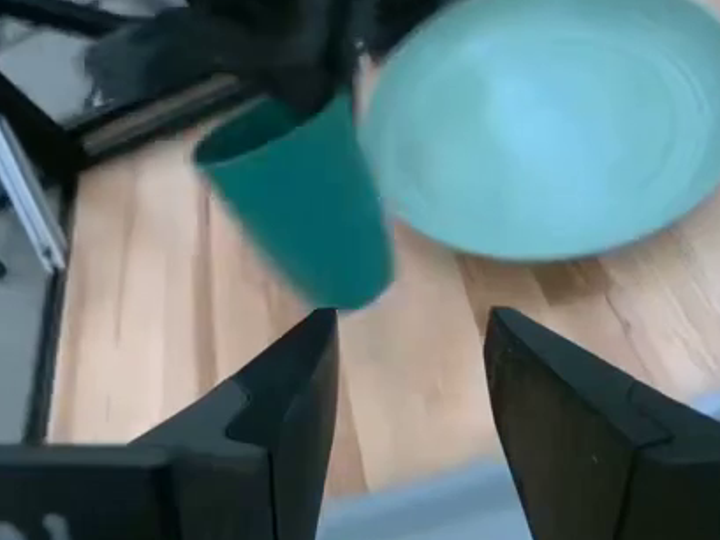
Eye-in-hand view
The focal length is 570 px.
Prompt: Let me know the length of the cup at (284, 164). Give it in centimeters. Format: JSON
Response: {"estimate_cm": 10.7}

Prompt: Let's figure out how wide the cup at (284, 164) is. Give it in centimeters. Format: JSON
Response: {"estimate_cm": 6.2}

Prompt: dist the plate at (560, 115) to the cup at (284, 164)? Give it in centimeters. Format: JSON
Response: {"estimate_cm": 25.1}

